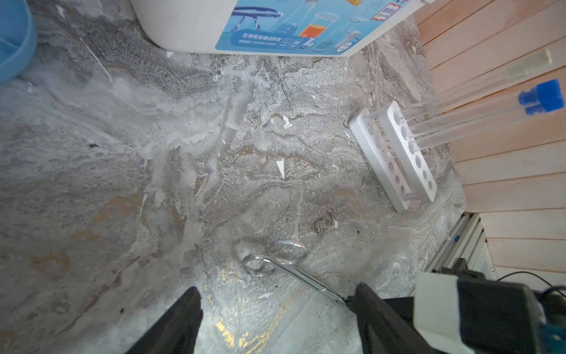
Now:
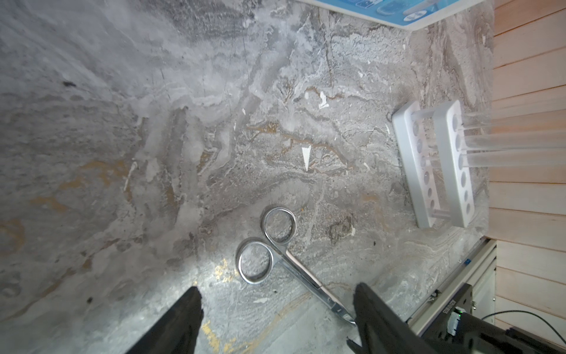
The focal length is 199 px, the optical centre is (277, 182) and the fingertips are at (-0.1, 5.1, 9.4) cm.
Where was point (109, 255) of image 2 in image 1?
[133, 270]
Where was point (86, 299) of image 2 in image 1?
[119, 310]
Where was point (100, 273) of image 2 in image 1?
[128, 286]
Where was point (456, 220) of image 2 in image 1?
[423, 197]
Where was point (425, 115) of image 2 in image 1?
[374, 117]
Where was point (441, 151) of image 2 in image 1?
[392, 142]
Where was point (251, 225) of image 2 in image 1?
[245, 230]
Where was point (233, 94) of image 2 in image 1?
[213, 130]
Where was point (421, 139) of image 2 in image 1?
[377, 136]
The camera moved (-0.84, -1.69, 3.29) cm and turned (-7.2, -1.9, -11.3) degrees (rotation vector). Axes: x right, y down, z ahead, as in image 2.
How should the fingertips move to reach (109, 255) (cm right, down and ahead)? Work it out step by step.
Match in image 1: (133, 270)
Lens distortion: small
Corrected for the turn = (133, 270) rotated by (7.2, 1.9, 11.3) degrees = (137, 213)
Shift in y = 213 - 255 = -42 px
Pixels from centre = 213 - 182 = 31 px
Depth = (focal length * move down - pixels from centre * move ahead) / shift = (199 * (-1.69) - 31 * 3.29) / (-42) = (-336.31 - 101.99) / (-42) = -438.3 / (-42) = 10.4 cm
Right of the camera ≈ -8.8 cm
Down from the camera ≈ 3.5 cm
Offset = (right, down, depth) - fingertips = (-8.8, 3.5, 10.4) - (-0.1, 5.1, 9.4) = (-8.7, -1.6, 1.0) cm
Between the fingers? no
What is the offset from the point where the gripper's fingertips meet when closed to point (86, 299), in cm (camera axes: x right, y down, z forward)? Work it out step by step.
Match in image 1: (119, 310)
Lens distortion: small
Corrected for the turn = (119, 310) rotated by (7.2, 1.9, 11.3) degrees = (120, 245)
Shift in y = 245 - 299 = -54 px
Pixels from centre = 245 - 182 = 63 px
Depth = (focal length * move down - pixels from centre * move ahead) / shift = (199 * (-1.69) - 63 * 3.29) / (-54) = (-336.31 - 207.27) / (-54) = -543.58 / (-54) = 10.1 cm
Right of the camera ≈ -9.7 cm
Down from the camera ≈ 5.6 cm
Offset = (right, down, depth) - fingertips = (-9.7, 5.6, 10.1) - (-0.1, 5.1, 9.4) = (-9.6, 0.5, 0.7) cm
Between the fingers? no
